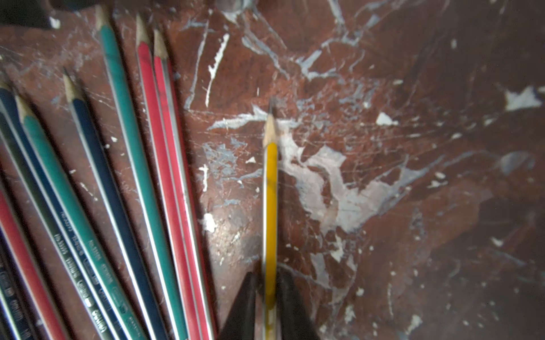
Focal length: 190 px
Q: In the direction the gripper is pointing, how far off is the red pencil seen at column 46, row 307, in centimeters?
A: Roughly 0.5 centimeters ahead of the tips.
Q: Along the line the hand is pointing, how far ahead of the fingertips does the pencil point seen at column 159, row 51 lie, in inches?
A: Close to 1.6 inches.
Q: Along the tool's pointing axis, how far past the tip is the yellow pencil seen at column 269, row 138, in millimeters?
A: 25 millimeters in the pointing direction.
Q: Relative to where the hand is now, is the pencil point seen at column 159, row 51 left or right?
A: My answer: left.
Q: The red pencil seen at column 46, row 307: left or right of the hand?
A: Left!
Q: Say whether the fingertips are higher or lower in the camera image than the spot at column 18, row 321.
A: The fingertips are higher in the camera image.
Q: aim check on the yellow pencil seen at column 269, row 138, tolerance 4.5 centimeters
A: no
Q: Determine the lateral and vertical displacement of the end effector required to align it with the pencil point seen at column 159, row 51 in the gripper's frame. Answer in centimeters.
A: Move 5.1 centimeters left and 9.5 centimeters up.
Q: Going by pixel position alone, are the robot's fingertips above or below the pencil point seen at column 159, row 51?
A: The robot's fingertips appear below the pencil point seen at column 159, row 51 in the picture.
